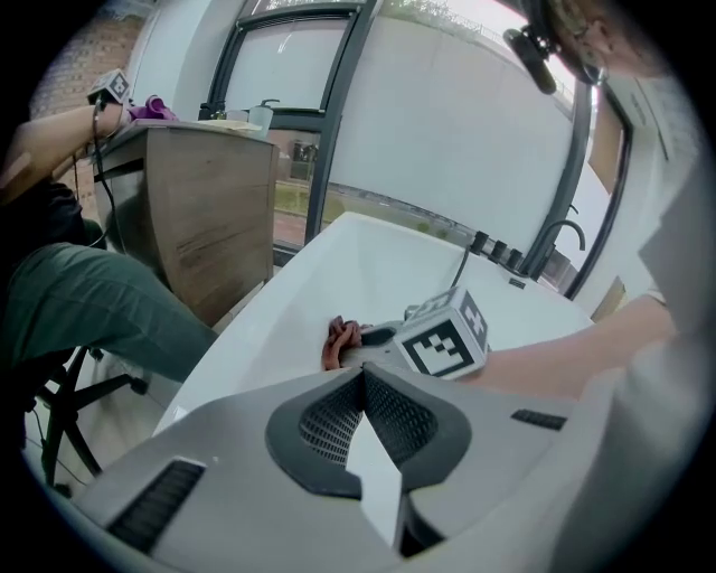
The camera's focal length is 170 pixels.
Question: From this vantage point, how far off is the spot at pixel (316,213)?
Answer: approx. 923 mm

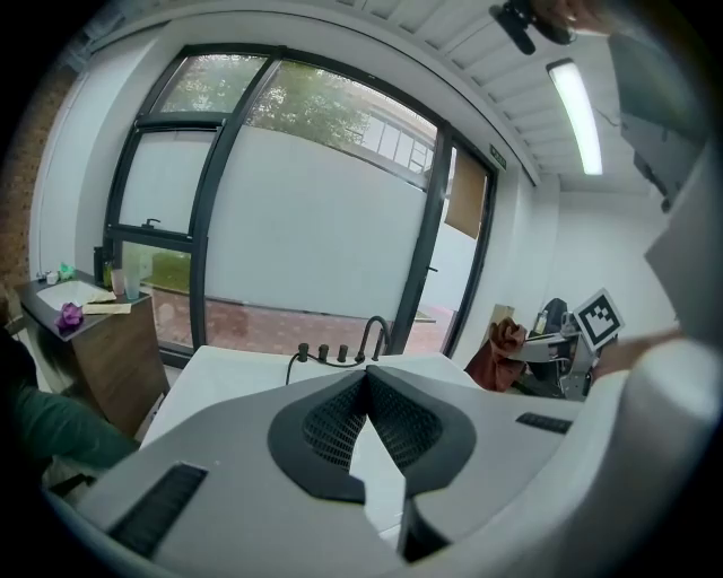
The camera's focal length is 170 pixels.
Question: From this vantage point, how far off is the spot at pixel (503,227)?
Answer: approx. 1563 mm

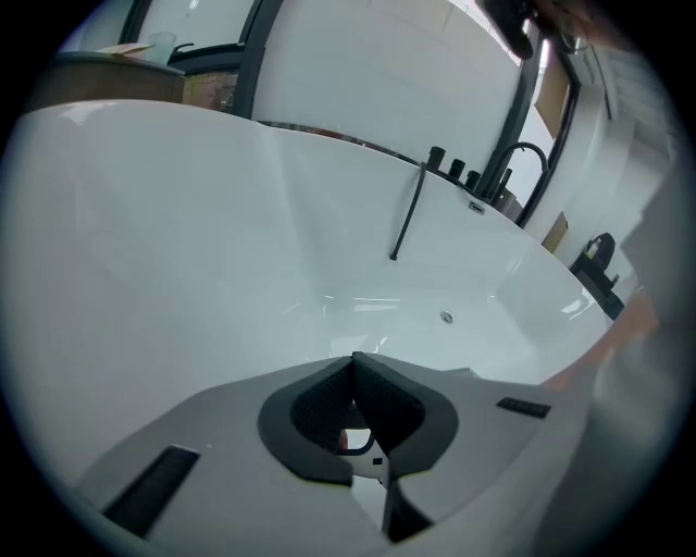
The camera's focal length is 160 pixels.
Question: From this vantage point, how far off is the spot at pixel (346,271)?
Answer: approx. 503 mm

